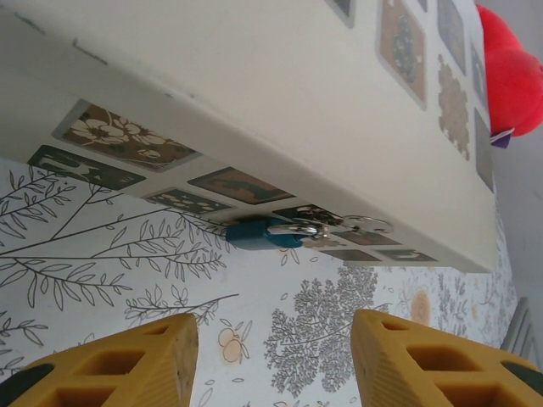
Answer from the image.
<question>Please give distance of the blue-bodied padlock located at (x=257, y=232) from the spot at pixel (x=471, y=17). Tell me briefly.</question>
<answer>Roughly 19.0 cm in a straight line.</answer>
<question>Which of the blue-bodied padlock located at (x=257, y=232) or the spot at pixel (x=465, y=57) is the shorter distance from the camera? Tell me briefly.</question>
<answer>Going with the blue-bodied padlock located at (x=257, y=232).</answer>
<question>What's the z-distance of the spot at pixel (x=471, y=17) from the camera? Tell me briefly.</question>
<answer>Close to 20.0 cm.</answer>
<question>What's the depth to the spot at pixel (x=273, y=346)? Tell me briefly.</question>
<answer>About 17.1 cm.</answer>
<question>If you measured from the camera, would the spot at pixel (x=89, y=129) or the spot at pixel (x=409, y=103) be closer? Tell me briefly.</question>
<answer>The spot at pixel (x=89, y=129) is closer.</answer>
